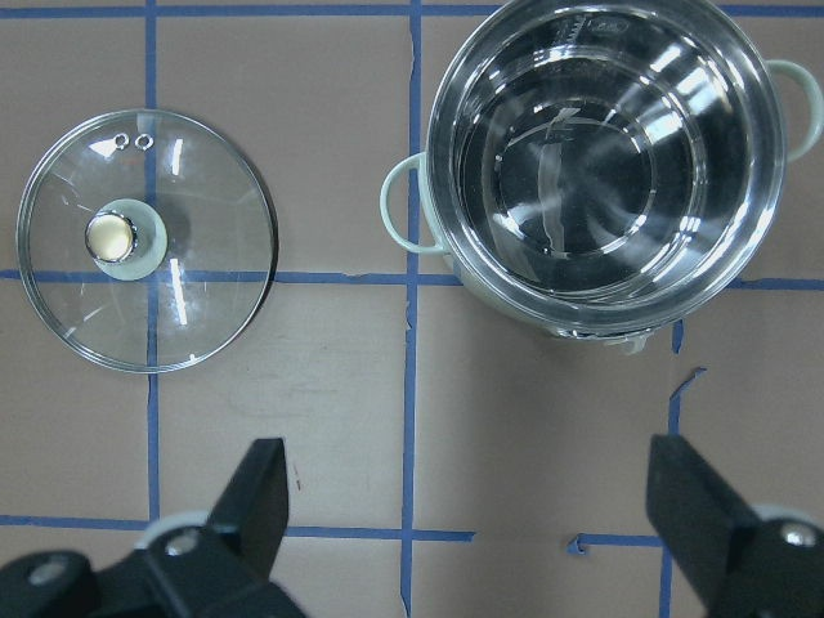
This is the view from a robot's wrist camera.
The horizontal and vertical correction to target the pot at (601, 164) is 0.126 m right and 0.084 m up.
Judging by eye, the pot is 0.490 m from the camera.
